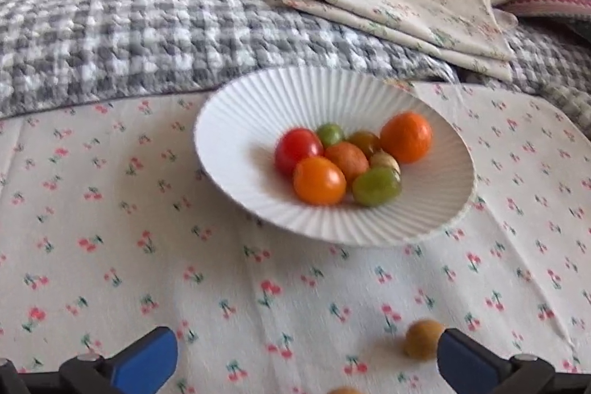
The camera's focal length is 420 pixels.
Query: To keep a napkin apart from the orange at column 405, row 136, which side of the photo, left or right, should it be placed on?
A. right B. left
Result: B
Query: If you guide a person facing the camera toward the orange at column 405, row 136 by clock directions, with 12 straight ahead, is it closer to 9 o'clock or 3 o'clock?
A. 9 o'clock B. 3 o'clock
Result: A
